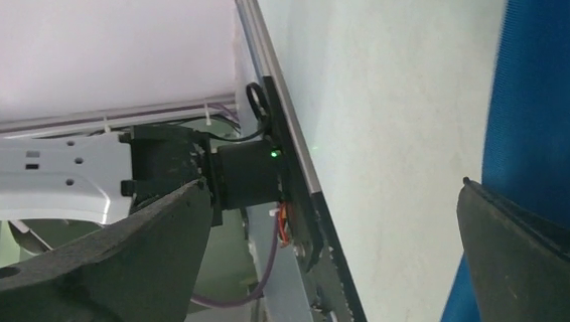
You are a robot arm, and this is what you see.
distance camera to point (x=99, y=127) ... 76 cm.
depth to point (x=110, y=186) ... 35 cm.
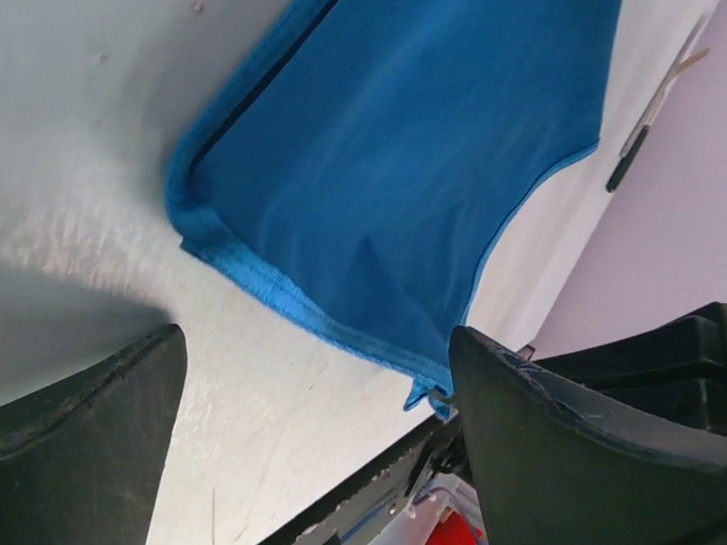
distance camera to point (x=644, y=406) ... 22 cm.
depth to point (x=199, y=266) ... 14 cm.
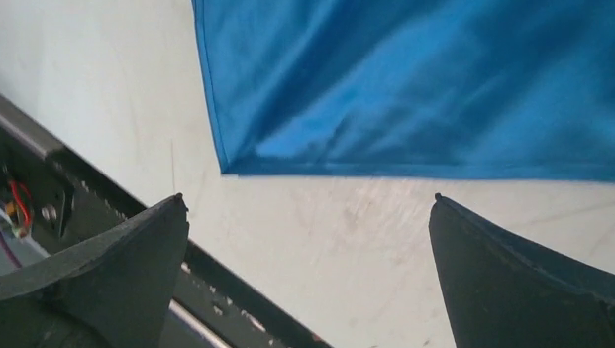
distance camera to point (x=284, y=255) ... 31 cm.
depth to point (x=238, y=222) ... 32 cm.
